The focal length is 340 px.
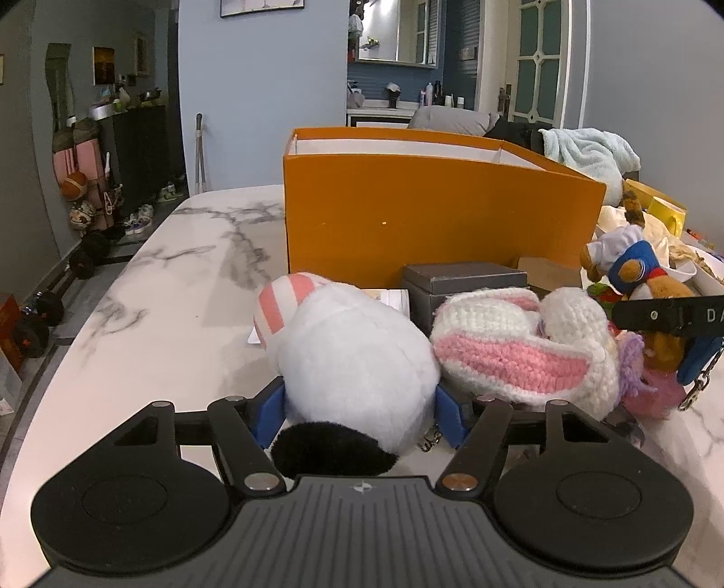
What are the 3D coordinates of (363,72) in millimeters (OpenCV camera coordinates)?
(0, -1557, 1898)

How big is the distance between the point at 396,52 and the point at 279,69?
1.13m

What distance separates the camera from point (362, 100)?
6.123 feet

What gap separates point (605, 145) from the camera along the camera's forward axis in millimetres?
623

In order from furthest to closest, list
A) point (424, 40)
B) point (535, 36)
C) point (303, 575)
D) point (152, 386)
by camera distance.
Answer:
point (424, 40) > point (535, 36) > point (152, 386) > point (303, 575)

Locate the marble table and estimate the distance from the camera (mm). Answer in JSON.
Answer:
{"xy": [171, 289], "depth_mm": 284}

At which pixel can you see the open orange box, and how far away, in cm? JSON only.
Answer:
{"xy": [434, 217], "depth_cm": 24.2}

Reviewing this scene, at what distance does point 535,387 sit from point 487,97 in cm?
206.7

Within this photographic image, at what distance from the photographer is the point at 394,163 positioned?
0.708 ft

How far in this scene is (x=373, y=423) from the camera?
11.2 cm

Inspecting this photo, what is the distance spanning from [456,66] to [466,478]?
2.45 m

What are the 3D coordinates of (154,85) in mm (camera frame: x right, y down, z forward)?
(-2281, -2372, 2585)

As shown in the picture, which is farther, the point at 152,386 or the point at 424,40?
the point at 424,40

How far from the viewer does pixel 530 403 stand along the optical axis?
12.3 centimetres

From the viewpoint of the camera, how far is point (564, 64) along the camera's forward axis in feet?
3.05

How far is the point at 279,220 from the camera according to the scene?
1.381ft

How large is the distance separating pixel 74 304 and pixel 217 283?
1.88m

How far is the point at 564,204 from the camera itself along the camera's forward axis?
9.74 inches

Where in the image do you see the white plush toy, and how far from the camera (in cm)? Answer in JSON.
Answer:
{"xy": [352, 362], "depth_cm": 11.9}

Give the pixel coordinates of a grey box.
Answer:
[461, 285]

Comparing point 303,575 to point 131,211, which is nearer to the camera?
point 303,575
